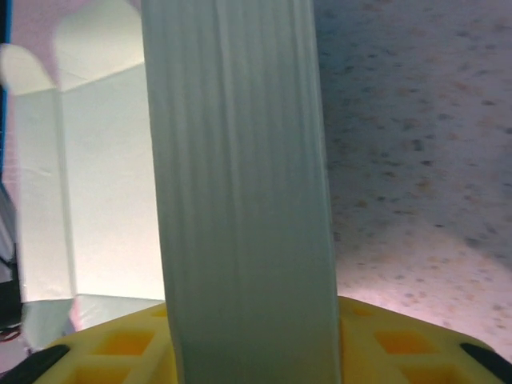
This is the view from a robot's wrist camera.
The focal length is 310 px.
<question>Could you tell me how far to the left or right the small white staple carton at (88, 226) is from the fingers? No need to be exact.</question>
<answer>Approximately 11 cm to the left.</answer>
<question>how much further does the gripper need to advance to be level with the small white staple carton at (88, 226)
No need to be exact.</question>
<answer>About 10 cm along the axis.</answer>
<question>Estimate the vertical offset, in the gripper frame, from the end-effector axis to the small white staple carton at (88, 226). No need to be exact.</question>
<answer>Move 4 cm down.</answer>
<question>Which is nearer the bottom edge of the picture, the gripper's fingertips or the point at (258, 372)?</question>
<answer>The point at (258, 372) is closer to the bottom edge than the gripper's fingertips.</answer>
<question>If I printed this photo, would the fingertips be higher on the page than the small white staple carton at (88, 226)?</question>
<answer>No.</answer>
